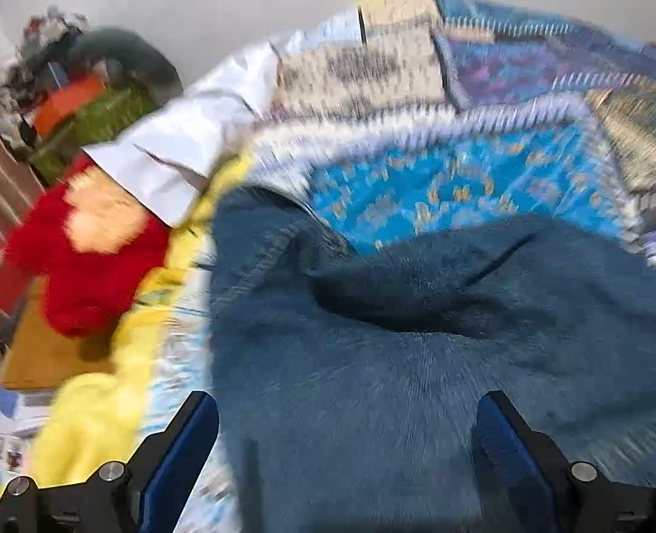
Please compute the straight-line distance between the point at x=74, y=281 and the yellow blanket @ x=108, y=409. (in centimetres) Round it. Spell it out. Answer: twenty-three centimetres
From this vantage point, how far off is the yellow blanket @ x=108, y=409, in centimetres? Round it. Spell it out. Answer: seventeen centimetres
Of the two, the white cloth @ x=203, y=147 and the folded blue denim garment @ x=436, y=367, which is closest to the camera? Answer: the folded blue denim garment
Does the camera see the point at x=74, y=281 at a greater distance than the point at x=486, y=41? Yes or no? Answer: no
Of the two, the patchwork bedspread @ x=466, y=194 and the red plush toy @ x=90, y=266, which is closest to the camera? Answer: the patchwork bedspread
